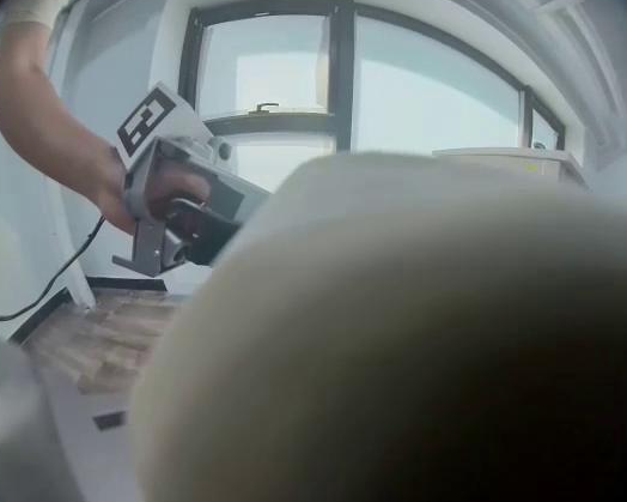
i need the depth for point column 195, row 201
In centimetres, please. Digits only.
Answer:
13.3
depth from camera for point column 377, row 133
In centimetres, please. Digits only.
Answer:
99.0
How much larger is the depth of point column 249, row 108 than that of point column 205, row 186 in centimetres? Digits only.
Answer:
75.6
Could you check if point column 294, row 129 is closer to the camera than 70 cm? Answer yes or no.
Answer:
No
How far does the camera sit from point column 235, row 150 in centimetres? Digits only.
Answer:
97.1
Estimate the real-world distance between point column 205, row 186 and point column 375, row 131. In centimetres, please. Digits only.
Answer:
118.4
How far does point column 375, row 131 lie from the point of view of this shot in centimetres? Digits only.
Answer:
98.5
